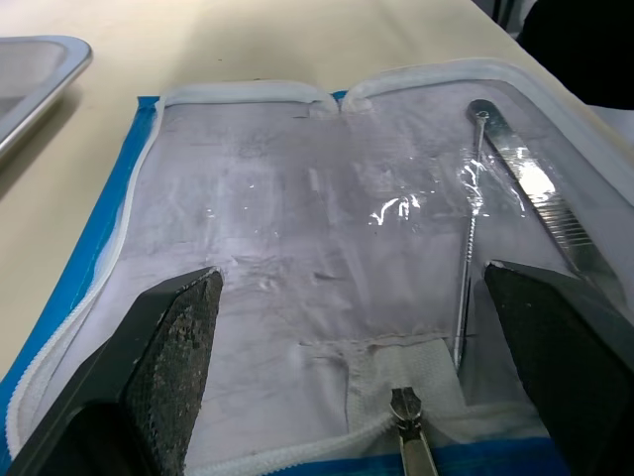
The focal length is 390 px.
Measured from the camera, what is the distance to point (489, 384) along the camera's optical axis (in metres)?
0.087

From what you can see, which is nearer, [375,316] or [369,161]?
[375,316]

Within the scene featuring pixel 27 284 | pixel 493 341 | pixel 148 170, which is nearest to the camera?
pixel 493 341

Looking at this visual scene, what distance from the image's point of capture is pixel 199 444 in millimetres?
84

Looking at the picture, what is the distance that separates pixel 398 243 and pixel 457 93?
0.094 meters

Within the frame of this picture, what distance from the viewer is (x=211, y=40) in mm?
247

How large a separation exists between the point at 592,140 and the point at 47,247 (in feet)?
0.642

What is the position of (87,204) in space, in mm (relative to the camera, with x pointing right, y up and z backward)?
(-84, 12, -143)

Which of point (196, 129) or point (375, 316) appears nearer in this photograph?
point (375, 316)

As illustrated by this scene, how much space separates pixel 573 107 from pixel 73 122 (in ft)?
0.748

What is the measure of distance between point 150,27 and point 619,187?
29.3 centimetres

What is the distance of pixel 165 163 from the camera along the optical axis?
0.506ft

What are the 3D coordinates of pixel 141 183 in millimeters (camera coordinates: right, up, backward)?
(-66, 20, -146)

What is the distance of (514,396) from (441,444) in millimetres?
20

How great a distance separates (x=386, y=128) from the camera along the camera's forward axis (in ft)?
0.519

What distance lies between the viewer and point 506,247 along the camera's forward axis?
112 mm

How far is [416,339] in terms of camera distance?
0.315 ft

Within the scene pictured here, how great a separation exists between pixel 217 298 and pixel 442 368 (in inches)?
2.24

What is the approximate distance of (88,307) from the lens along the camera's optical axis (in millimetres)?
109

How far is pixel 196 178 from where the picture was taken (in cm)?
14.6

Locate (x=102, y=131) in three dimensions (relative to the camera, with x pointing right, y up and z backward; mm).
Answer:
(-98, 49, -179)

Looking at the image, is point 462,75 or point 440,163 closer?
point 440,163

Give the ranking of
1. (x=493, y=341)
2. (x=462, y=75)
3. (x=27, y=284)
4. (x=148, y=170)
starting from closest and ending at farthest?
(x=493, y=341) → (x=27, y=284) → (x=148, y=170) → (x=462, y=75)
